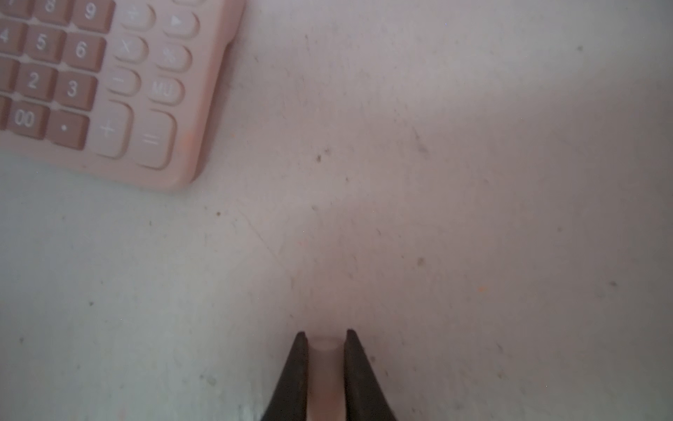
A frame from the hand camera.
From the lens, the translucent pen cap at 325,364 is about 99 millimetres away.
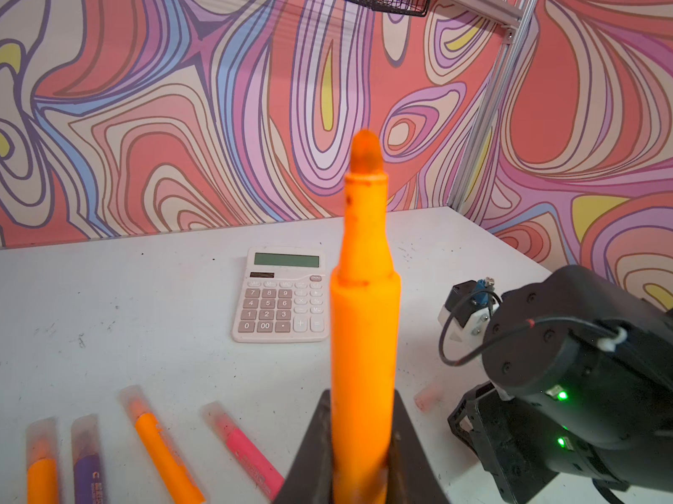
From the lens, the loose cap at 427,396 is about 322 millimetres away.
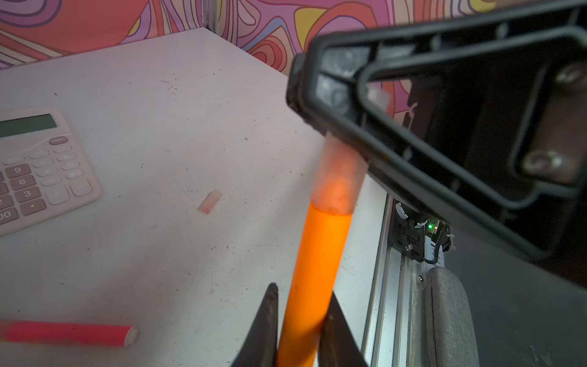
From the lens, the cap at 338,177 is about 60 millimetres away.
